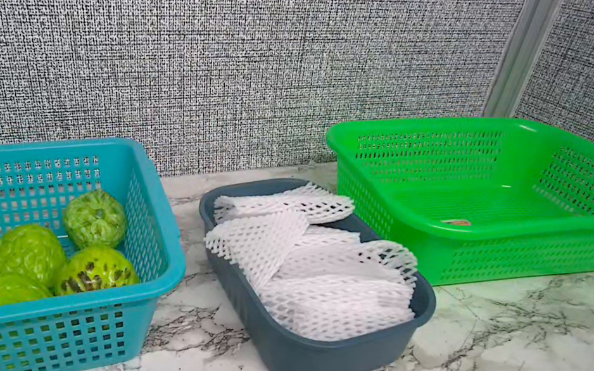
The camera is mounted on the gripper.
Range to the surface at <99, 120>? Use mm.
583 mm
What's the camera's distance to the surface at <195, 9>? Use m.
0.586 m
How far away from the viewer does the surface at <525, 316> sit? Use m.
0.497 m
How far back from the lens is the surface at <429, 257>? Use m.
0.465 m
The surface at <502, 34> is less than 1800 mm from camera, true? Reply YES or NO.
YES
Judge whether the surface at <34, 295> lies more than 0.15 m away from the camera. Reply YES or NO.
YES
